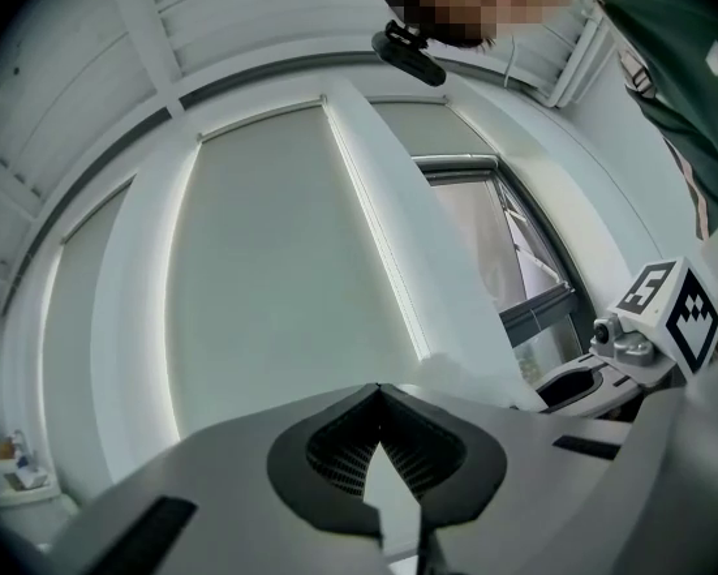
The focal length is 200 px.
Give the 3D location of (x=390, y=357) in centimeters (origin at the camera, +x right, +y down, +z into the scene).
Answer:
(7.4, 17.1, 45.7)

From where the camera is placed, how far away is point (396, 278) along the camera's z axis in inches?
19.69

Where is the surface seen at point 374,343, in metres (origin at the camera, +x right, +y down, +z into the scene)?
(0.037, 0.138, 0.470)

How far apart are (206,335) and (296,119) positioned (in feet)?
3.533

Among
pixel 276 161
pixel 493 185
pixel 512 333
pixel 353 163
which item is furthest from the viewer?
pixel 493 185

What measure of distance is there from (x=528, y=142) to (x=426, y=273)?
3.093ft

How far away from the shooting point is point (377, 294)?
0.513 metres

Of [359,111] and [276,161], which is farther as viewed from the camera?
[276,161]

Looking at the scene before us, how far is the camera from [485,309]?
12.36 inches

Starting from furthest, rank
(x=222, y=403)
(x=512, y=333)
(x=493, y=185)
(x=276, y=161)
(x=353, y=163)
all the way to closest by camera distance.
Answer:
(x=493, y=185)
(x=276, y=161)
(x=353, y=163)
(x=512, y=333)
(x=222, y=403)

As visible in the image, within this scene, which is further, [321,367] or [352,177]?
[352,177]

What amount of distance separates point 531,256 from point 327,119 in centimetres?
123.9

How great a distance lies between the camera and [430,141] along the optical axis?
2.562 feet

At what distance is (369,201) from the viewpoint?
567 millimetres

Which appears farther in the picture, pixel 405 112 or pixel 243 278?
pixel 405 112

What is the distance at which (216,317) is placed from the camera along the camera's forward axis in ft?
1.657

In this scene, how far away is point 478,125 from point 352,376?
4.579 ft

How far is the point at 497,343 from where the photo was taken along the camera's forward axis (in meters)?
0.295

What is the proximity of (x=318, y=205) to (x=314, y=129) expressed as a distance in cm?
51.5

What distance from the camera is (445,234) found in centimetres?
36.5

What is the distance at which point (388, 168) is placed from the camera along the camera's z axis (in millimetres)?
448

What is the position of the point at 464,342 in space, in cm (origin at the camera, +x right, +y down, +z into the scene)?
(18.3, 9.6, 30.9)

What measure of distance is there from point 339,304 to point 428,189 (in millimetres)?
352
